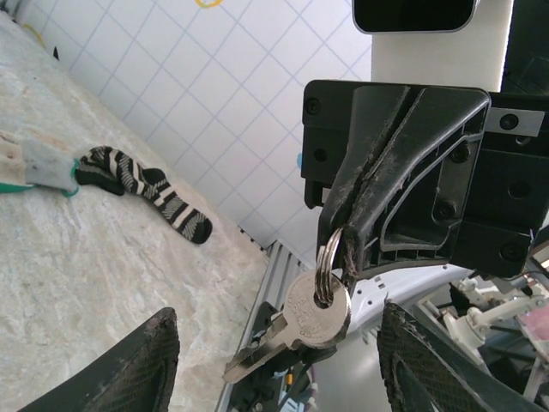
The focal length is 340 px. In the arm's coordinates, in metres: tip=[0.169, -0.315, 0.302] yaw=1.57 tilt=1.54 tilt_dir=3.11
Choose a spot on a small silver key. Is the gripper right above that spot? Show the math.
Small silver key: at (313, 312)
Spot straight below the gripper: (278, 323)
Offset right in the image ≈ -0.004 m
Offset up in the image ≈ -0.009 m (as if seen from straight overhead; perspective puts the point's pixel above the landing spot)
Image right, in the arm's axes = (cos(yaw), sin(yaw)) = (cos(1.57), sin(1.57)) = (0.001, 1.000)
Image up, in the arm's axes = (-sin(yaw), cos(yaw)) = (-1.000, 0.001)
Move = offset right · image right + offset up · image up = -0.004 · (0.001, 1.000) + (-0.009) · (-1.000, 0.001) = (0.009, -0.004) m
Goal = tip + move = (0.169, -0.315) + (0.009, -0.004) = (0.178, -0.319) m
Distance to move = √(0.009² + (-0.004)²) = 0.010 m
Lined up (within 0.02 m)? 0.010 < 0.02, so yes
